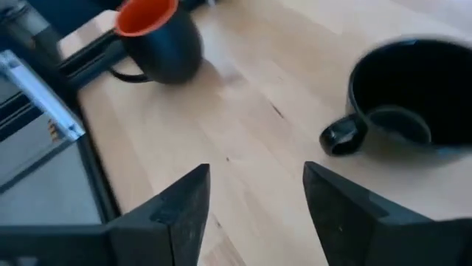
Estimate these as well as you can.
From the image, the width of the handle at x=341, y=137 is estimated at 4 cm.
The distance of the black mug at x=410, y=103 from the handle at x=341, y=137 is about 11 cm.
Comparing the handle at x=341, y=137 with the black mug at x=410, y=103, the object at greater depth is the black mug.
